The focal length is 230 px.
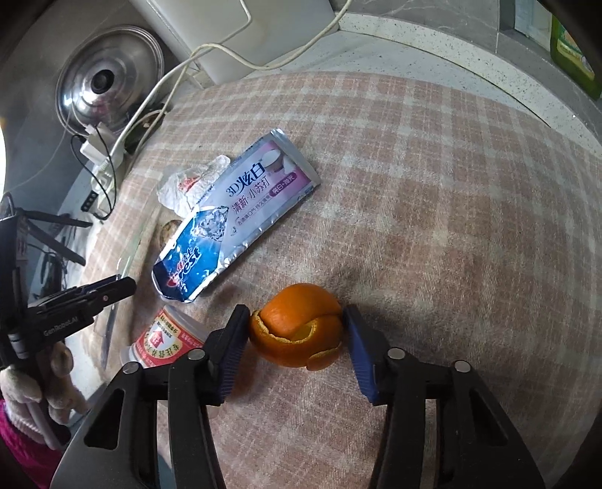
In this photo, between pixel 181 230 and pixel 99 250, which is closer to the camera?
pixel 181 230

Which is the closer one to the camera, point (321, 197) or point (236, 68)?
point (321, 197)

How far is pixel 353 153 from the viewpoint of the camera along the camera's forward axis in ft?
0.564

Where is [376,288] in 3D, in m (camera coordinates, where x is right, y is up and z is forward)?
(0.046, -0.023, 0.129)

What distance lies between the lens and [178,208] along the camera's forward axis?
0.661 ft

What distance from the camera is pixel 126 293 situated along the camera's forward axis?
173mm

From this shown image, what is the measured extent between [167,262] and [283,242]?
9.8cm

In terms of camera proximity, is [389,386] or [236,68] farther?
[236,68]

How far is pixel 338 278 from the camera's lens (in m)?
0.141

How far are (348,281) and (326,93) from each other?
0.661 ft

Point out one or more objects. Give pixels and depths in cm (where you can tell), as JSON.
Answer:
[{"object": "steel pot lid", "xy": [109, 78]}, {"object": "curled orange peel", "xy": [297, 325], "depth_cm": 9.5}]

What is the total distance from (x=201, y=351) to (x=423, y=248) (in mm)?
130

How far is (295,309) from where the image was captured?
9.8cm

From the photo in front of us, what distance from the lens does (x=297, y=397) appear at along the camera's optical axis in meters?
0.114

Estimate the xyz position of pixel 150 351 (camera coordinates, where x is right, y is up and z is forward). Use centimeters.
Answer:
(-7.6, -5.3, 9.5)

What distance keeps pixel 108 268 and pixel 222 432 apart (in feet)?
0.844

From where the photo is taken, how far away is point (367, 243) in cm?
14.2

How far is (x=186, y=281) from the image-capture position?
0.160 meters
